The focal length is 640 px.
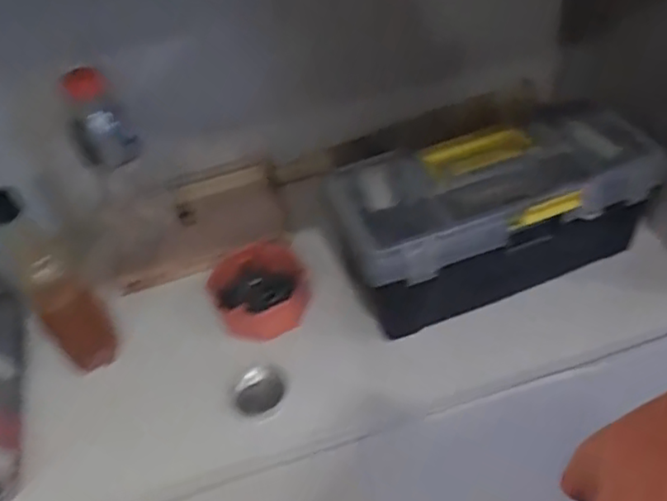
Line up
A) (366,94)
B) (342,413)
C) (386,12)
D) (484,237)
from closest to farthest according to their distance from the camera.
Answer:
(484,237) < (342,413) < (386,12) < (366,94)

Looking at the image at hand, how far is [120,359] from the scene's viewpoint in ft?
2.196

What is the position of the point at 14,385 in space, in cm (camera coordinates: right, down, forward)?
(-31.7, 13.4, 65.2)

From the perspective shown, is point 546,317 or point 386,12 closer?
point 546,317

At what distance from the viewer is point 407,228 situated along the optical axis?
56.6 centimetres

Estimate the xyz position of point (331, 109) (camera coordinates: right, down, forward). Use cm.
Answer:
(-0.2, -19.0, 86.6)

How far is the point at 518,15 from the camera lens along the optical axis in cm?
79.6

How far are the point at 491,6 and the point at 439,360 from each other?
1.478ft

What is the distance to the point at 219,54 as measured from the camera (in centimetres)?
78.8

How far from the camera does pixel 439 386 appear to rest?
63.0 cm

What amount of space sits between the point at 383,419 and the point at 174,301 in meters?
0.262

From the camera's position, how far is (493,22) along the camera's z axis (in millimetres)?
811

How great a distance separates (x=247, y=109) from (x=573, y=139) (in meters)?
0.419

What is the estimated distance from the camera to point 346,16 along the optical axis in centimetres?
75.7

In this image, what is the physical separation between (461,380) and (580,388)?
0.119 m

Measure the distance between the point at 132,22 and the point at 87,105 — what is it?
114 mm

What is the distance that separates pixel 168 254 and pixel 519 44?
1.729 feet

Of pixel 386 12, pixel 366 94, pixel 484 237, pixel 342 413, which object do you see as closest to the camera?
pixel 484 237

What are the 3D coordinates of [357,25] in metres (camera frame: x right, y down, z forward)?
(0.029, -0.271, 0.769)

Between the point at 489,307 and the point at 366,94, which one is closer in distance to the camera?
the point at 489,307

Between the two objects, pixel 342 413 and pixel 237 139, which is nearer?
pixel 342 413

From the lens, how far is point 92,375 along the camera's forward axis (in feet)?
2.177

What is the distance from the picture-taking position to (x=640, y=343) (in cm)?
61.6
